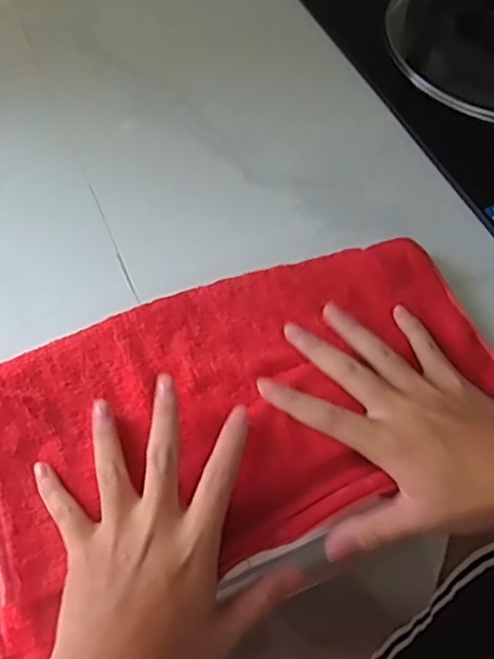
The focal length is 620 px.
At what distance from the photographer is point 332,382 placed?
0.401 meters

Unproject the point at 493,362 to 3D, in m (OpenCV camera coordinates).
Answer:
(0.162, 0.022, 0.417)

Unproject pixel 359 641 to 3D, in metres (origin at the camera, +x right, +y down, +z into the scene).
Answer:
(0.205, 0.570, 1.150)

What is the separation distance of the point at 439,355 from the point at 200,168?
25.5 centimetres

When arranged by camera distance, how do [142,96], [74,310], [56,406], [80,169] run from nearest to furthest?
[56,406], [74,310], [80,169], [142,96]

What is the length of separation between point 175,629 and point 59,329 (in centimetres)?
23.1

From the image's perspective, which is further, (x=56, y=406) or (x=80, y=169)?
(x=80, y=169)

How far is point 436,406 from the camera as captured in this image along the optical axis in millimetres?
374

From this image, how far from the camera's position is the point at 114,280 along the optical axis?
46.9cm

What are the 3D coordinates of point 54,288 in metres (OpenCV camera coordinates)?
(-0.148, -0.031, 0.472)

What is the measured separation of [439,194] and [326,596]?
91.6cm

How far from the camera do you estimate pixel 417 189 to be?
507 millimetres

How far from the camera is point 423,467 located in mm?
361

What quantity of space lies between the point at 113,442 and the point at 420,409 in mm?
185

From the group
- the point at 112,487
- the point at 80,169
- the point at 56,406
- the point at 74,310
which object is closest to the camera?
the point at 112,487

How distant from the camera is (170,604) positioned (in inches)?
12.37

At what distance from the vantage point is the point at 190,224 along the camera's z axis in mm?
496

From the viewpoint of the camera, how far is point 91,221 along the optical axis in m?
0.494

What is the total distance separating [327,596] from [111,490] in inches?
37.63

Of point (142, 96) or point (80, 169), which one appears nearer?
point (80, 169)

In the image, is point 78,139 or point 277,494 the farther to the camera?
point 78,139

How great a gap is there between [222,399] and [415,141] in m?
0.292

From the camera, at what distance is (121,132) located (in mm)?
544
